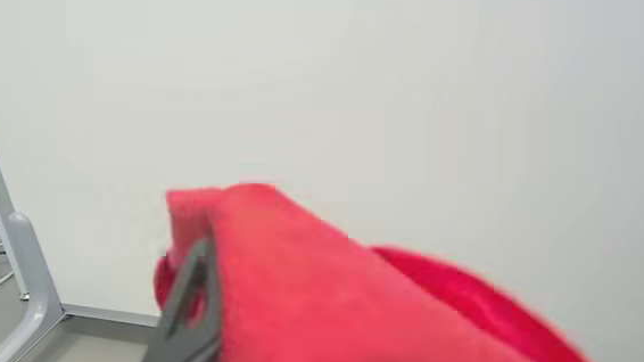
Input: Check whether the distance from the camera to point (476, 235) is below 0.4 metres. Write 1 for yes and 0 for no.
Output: 0
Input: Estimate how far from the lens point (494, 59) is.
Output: about 0.536 metres
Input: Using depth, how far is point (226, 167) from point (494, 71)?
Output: about 0.299 metres
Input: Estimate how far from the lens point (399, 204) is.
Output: about 0.618 metres
